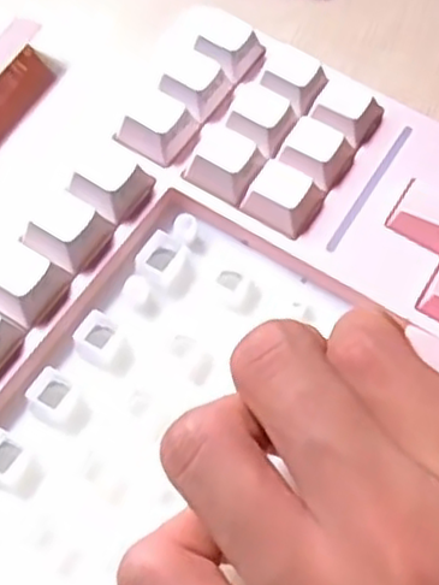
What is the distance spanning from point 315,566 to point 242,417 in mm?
33

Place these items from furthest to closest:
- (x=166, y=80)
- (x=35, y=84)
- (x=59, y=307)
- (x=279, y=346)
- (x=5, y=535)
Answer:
(x=35, y=84), (x=166, y=80), (x=59, y=307), (x=5, y=535), (x=279, y=346)

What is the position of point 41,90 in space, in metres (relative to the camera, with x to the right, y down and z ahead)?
(-0.062, -0.071, 0.284)

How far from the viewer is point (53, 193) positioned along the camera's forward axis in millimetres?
218

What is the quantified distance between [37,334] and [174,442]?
6.4 cm

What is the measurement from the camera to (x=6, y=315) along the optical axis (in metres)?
0.199

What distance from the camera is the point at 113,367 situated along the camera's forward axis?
21.2 cm

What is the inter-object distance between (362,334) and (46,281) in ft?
0.277

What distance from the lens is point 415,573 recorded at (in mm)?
138

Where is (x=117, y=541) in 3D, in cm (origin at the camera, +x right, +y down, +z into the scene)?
(-2.4, 5.8, 19.1)

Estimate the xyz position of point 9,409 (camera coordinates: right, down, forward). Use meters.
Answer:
(-0.051, 0.029, 0.199)

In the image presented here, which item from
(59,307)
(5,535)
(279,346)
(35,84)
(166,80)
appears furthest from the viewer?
(35,84)

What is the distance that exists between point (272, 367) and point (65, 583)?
0.073m

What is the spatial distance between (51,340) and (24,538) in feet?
0.159

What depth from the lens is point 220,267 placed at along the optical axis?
0.742 feet

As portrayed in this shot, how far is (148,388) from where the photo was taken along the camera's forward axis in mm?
208

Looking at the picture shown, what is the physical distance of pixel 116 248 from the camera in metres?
0.220

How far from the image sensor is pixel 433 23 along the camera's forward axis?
0.300m

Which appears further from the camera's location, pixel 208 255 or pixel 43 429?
pixel 208 255

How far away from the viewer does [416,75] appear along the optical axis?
288mm

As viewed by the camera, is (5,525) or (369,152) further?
(369,152)

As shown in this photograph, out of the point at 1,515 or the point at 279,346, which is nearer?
the point at 279,346
